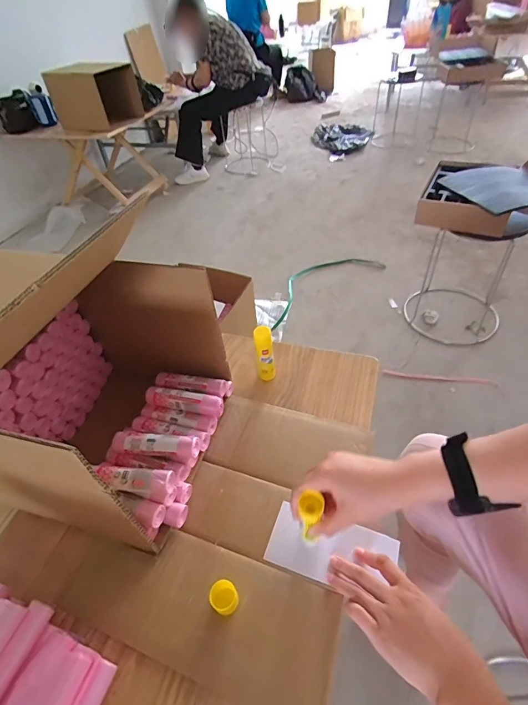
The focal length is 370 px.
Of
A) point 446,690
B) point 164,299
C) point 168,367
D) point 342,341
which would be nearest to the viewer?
point 446,690

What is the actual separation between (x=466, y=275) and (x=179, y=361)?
4.827 ft

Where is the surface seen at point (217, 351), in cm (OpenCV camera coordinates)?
(-7.8, -0.1, 62.7)

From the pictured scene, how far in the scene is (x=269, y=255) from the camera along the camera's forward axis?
1992 mm

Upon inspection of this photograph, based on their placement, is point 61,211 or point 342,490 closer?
point 342,490

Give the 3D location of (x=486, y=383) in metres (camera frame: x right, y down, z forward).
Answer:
(0.758, 0.107, 1.276)

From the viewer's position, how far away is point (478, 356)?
137.5 centimetres

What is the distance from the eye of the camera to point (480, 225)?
3.605ft

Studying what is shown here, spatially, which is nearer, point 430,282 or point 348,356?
point 348,356

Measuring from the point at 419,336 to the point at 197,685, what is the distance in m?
1.320

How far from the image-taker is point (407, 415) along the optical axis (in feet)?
3.999

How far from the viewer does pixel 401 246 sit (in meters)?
1.939

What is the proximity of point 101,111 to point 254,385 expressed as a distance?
6.725ft

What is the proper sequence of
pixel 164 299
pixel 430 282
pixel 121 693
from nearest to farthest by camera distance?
pixel 121 693, pixel 164 299, pixel 430 282

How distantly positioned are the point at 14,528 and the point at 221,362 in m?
0.380

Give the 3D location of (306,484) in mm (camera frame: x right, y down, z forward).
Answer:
(50, 152, 432)

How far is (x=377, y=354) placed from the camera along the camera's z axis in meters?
1.442

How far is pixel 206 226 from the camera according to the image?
7.278ft

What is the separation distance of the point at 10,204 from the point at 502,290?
2.663 metres

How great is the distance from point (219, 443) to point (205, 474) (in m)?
0.056

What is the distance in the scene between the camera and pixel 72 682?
1.282 ft

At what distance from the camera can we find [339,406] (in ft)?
2.104

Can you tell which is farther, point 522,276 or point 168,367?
point 522,276
